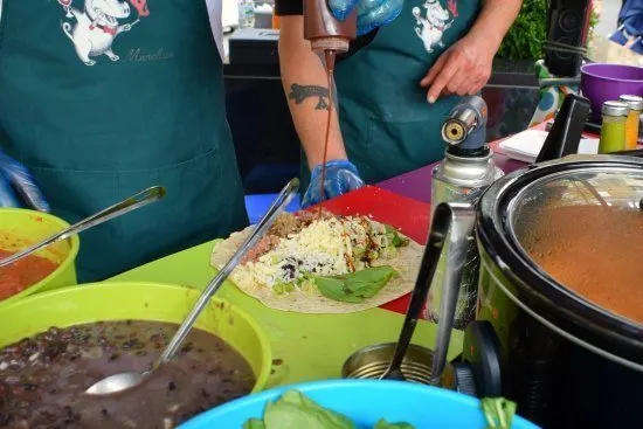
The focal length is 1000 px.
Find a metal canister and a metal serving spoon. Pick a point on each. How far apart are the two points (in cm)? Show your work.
Metal canister: pixel (462, 188), depth: about 114.5 cm
Metal serving spoon: pixel (202, 301), depth: about 104.9 cm
Gap in the image plane: about 31.0 cm
Depth gap = 114.5 - 104.9 = 9.6 cm
Distance = sqrt(gap in the image plane^2 + depth gap^2) = sqrt(31.0^2 + 9.6^2) = 32.5 cm
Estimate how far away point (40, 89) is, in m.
1.610
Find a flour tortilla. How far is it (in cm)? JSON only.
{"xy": [318, 299], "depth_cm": 129.8}
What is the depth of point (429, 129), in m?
2.050
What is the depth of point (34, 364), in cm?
102.7
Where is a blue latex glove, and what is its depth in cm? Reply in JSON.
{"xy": [332, 181], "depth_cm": 166.7}
